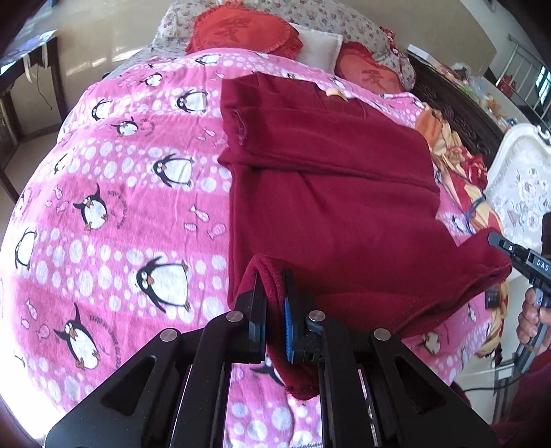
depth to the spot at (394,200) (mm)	273
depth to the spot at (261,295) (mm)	97
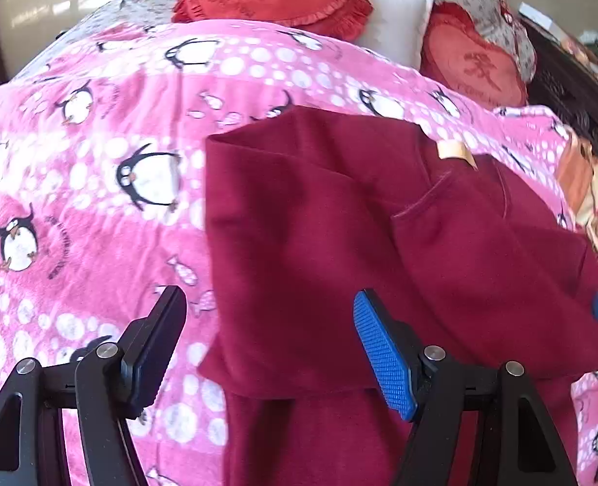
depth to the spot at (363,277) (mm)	181
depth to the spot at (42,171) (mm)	169
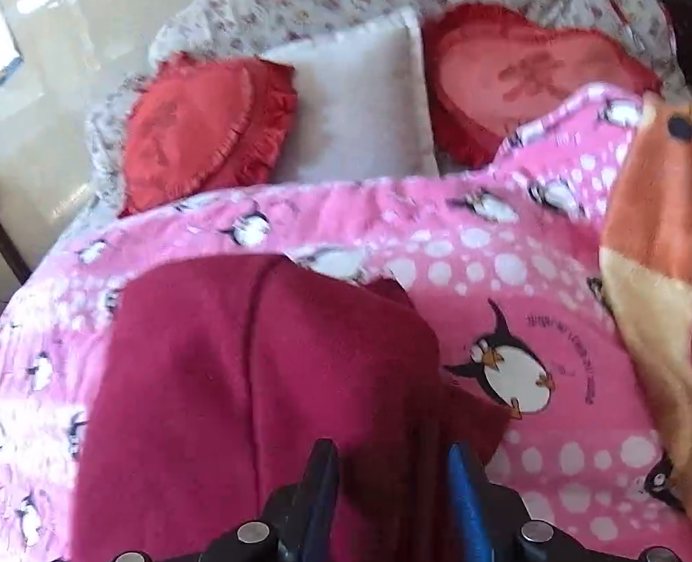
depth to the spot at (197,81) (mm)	626
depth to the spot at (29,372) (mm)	310
